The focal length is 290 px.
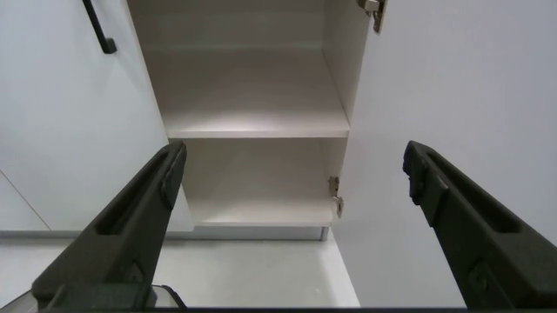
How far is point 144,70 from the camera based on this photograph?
47.2cm

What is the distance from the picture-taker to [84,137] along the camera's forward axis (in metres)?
0.562

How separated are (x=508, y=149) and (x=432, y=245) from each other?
0.155 metres

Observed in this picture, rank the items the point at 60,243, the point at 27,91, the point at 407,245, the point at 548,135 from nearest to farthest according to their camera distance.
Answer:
1. the point at 548,135
2. the point at 407,245
3. the point at 27,91
4. the point at 60,243

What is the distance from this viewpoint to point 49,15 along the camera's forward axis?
418 millimetres

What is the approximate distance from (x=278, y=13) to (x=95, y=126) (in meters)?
0.580

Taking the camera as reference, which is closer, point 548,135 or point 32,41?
point 548,135

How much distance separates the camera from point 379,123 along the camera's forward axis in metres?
0.438

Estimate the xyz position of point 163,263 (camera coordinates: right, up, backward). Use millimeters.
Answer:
(-311, -299, -789)

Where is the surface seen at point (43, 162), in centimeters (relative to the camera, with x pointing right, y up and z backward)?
(-49.7, -1.2, -60.7)

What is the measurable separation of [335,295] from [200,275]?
0.357 m

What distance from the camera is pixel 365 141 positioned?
0.491 m

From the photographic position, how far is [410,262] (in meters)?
0.384

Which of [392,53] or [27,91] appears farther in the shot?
[27,91]

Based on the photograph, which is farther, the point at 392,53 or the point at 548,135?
the point at 392,53

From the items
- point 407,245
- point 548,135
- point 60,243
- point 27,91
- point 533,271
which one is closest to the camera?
point 533,271

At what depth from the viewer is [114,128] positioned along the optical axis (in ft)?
1.784

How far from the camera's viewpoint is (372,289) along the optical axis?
517 millimetres

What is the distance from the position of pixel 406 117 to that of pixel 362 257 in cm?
30.8

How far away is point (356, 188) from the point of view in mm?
548

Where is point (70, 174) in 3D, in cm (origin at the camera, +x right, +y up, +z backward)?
(-45.4, -4.0, -62.8)

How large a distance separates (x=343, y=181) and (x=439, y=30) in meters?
0.373

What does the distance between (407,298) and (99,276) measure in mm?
443
